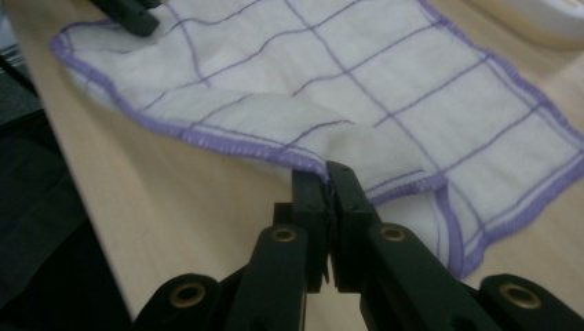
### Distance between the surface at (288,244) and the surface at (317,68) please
approx. 6 inches

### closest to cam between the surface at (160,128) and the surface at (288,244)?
the surface at (288,244)

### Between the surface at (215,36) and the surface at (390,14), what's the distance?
approx. 5 inches

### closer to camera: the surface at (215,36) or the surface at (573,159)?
the surface at (573,159)

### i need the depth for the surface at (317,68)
approx. 8 inches

